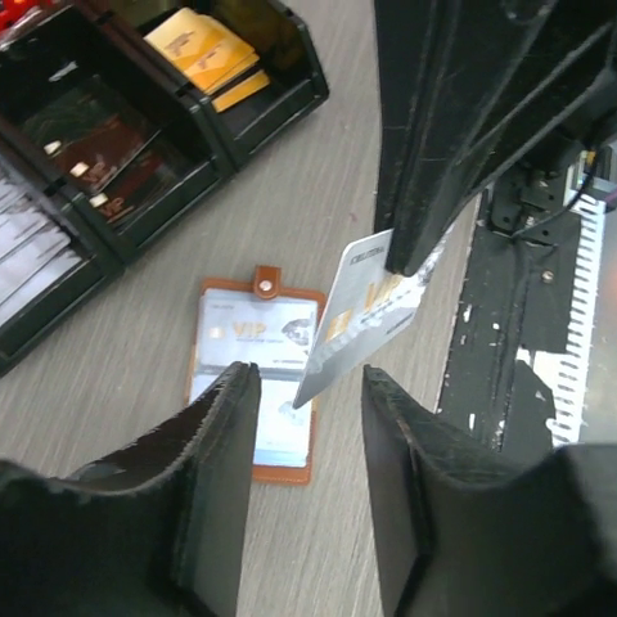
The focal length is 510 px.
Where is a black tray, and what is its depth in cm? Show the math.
Position in the image: (64, 37)
Edge pixels: (17, 40), (188, 207)
Apparent size = √((188 - 17)² + (207 - 40)²) = 239 px
Physical size ≈ 17.7 cm
Distance from the camera = focal length · physical size / apparent size = 510 · 17.7 / 239 = 37.8 cm
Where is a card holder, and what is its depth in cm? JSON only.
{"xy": [264, 321], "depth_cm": 41.6}
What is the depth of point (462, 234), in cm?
47.2
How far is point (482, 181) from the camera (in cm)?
14.8
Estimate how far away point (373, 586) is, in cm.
38.0
